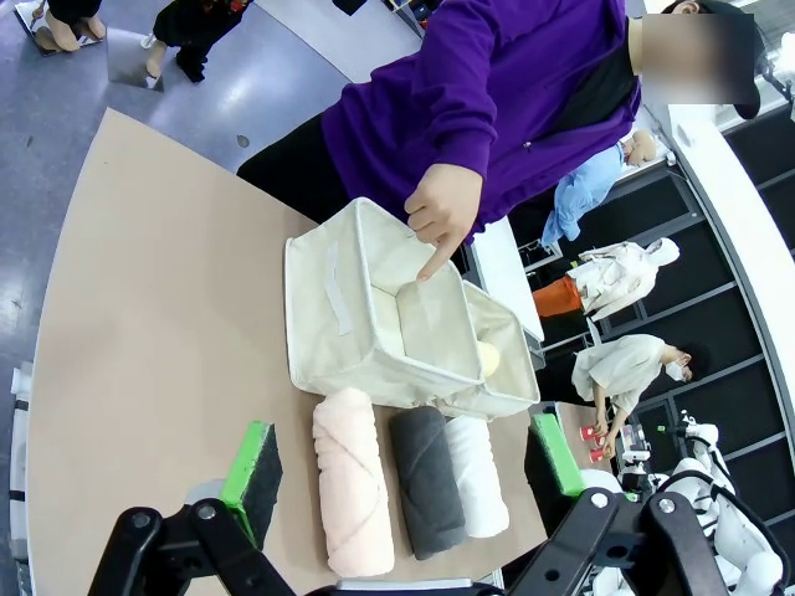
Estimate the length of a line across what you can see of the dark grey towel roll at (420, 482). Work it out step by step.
True span ≈ 7.7 cm
Opposite edges: (400, 487), (454, 476)
Apparent span = sqrt((454 - 400)^2 + (487 - 476)^2) = 55 px
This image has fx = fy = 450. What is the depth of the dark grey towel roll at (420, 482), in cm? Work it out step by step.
Depth = focal length * true span / apparent span = 450 * 7.7 / 55 = 63.0 cm
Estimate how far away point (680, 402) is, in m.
3.682
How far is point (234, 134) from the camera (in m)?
1.827
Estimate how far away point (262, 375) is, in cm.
49.2
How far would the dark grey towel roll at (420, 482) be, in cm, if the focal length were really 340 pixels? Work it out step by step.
Depth = focal length * true span / apparent span = 340 * 7.7 / 55 = 47.6 cm
